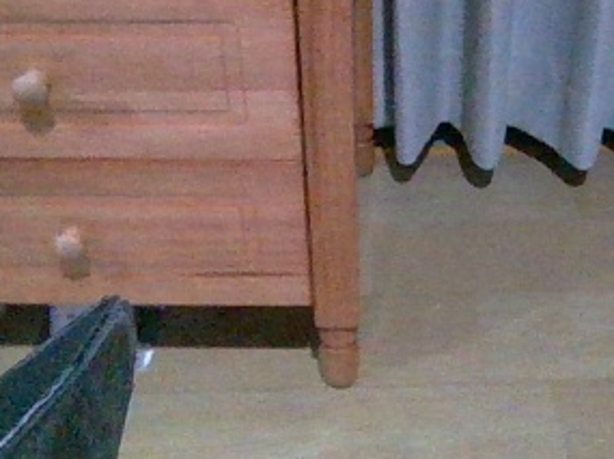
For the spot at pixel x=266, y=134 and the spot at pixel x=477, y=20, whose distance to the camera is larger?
spot at pixel x=477, y=20
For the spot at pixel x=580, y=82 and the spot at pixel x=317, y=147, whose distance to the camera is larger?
spot at pixel x=580, y=82
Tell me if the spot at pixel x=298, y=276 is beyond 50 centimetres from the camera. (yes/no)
yes
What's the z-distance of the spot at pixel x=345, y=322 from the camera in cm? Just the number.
76.5
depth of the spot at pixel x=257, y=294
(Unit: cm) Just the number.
74.8
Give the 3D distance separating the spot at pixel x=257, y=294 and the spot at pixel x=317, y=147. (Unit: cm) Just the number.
15.7
